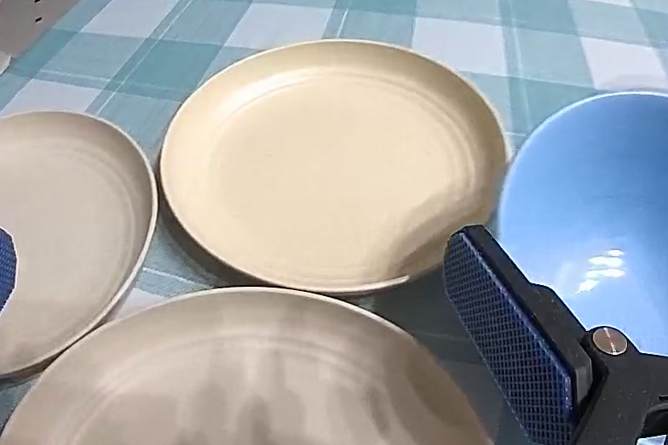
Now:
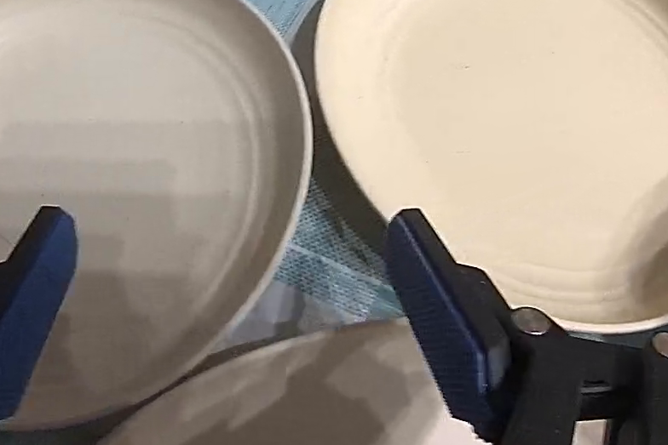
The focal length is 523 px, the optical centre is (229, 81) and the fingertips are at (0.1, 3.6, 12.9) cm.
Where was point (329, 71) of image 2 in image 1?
[172, 170]
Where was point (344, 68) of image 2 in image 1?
[184, 167]
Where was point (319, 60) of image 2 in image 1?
[165, 165]
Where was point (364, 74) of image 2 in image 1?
[199, 169]
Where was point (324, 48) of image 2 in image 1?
[168, 156]
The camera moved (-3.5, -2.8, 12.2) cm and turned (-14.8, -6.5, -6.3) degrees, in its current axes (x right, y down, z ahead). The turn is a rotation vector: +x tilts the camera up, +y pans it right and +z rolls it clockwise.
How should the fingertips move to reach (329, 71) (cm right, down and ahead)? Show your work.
Match in image 1: (172, 170)
Lens distortion: small
With the camera's turn undone = (172, 170) rotated by (14.8, 6.5, 6.3) degrees = (230, 30)
Shift in x = 230 - 329 = -99 px
Pixels from centre = 230 - 229 = 1 px
Depth = (focal length * move right - pixels from centre * move ahead) / shift = (523 * (-3.5) - 1 * 12.2) / (-99) = (-1830.5 - 12.2) / (-99) = -1842.7 / (-99) = 18.6 cm
Right of the camera = (x - centre x) * depth / focal length = (329 - 229) * 18.6 / 523 = 3.6 cm
Down from the camera = (y - centre y) * depth / focal length = (71 - 81) * 18.6 / 523 = -0.4 cm
Offset = (right, down, depth) - fingertips = (3.6, -0.4, 18.6) - (0.1, 3.6, 12.9) = (3.5, -4.0, 5.7) cm
Between the fingers? no
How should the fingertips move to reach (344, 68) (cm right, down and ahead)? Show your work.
Match in image 1: (184, 167)
Lens distortion: small
With the camera's turn undone = (184, 167) rotated by (14.8, 6.5, 6.3) degrees = (242, 29)
Shift in x = 242 - 344 = -102 px
Pixels from centre = 242 - 229 = 13 px
Depth = (focal length * move right - pixels from centre * move ahead) / shift = (523 * (-3.5) - 13 * 12.2) / (-102) = (-1830.5 - 158.6) / (-102) = -1989.1 / (-102) = 19.5 cm
Right of the camera = (x - centre x) * depth / focal length = (344 - 229) * 19.5 / 523 = 4.3 cm
Down from the camera = (y - centre y) * depth / focal length = (68 - 81) * 19.5 / 523 = -0.5 cm
Offset = (right, down, depth) - fingertips = (4.3, -0.5, 19.5) - (0.1, 3.6, 12.9) = (4.2, -4.1, 6.6) cm
Between the fingers? no
